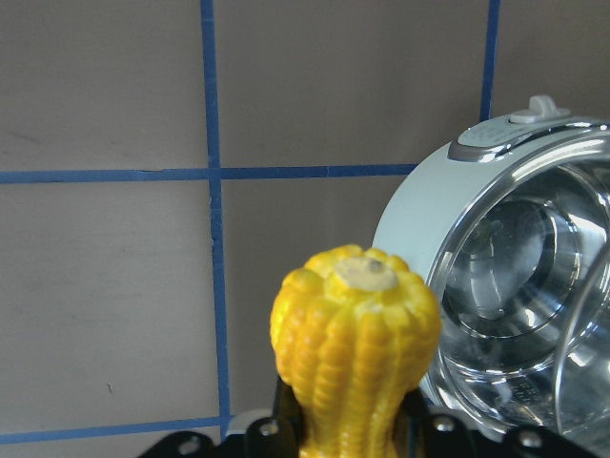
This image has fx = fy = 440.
Compare the depth of the spot at <246, 286> and the spot at <83, 44>; which is closer to the camera?
=> the spot at <83, 44>
Compare the depth of the spot at <519, 114> and the spot at <367, 114>; which is closer to the camera?
=> the spot at <519, 114>
Report the depth value at the spot at <10, 143>. [cm] Round it. Say it as you would aloud.
=> thirty-five centimetres
Looking at this photo, what's the depth of the spot at <274, 153>? [cm] Round it. Say it as you would aloud.
=> thirty-eight centimetres
Give the depth of the spot at <66, 94> relative to the camera. [cm] Round it. Say it as you would aloud.
=> thirty-five centimetres
